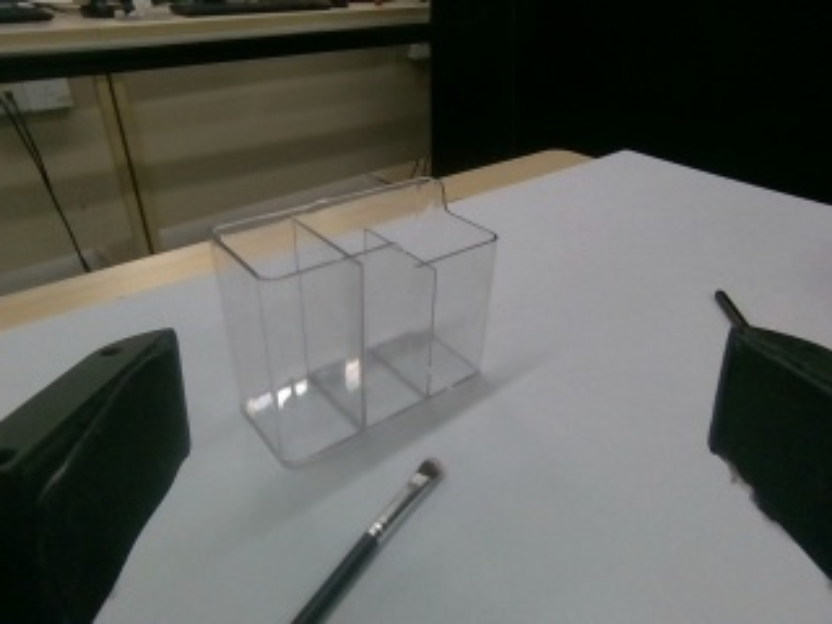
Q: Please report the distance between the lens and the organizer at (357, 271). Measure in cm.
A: I'd say 23.2 cm.
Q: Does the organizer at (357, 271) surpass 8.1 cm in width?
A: yes
